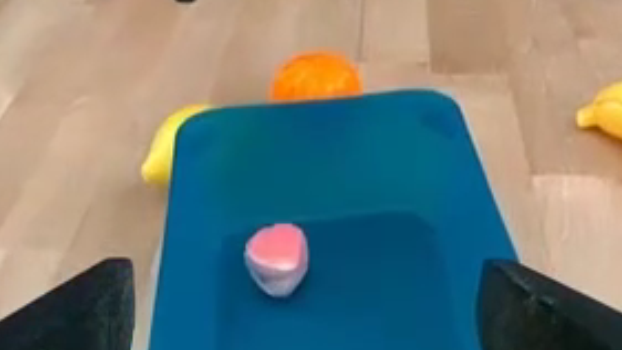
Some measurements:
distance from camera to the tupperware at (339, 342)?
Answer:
Its depth is about 30.7 cm.
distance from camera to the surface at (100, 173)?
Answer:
Its depth is about 41.0 cm.
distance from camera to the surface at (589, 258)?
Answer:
Its depth is about 33.8 cm.
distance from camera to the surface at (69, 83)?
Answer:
Its depth is about 49.2 cm.
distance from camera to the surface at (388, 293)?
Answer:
Its depth is about 32.7 cm.
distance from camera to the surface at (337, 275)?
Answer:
Its depth is about 33.6 cm.
